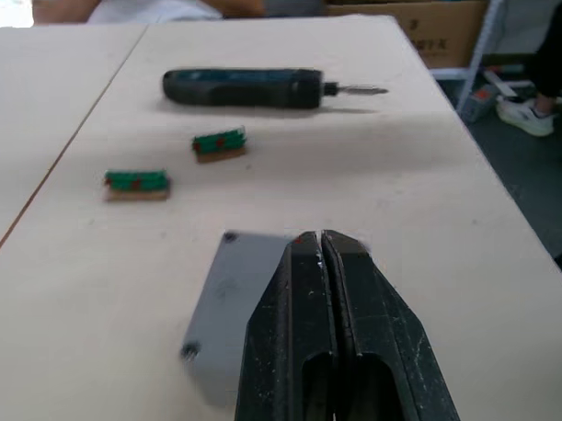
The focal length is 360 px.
- Is the lid at (230, 297) or the point at (376, 147) the nearer one?
= lid at (230, 297)
- Depth to the point at (388, 192), please. I need it in centimetres. Just the number.
= 29.1
- I'd like the distance from the camera to the point at (312, 86). I need it in centimetres. Just the number.
= 36.5
- Is distance camera to the point at (463, 157) smaller than 49 centimeters? (yes/no)
= Yes.
- How far from the camera would you say the point at (275, 119) is? I need it in centimetres. Just the number.
= 37.3
- At what distance from the camera does the point at (404, 191) appear? I need it in centimetres. Just the number.
= 29.2
